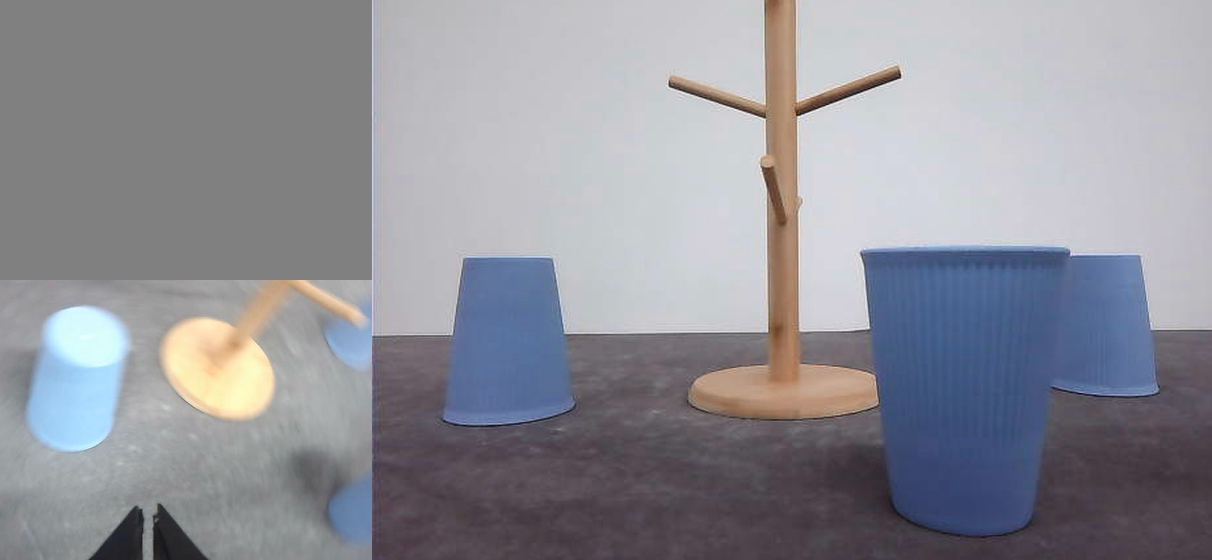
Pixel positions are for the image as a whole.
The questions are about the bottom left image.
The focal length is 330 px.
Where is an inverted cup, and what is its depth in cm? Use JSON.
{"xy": [76, 378], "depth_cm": 24.6}
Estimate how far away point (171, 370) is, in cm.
39.1
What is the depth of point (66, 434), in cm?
29.7
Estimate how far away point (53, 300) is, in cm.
40.2
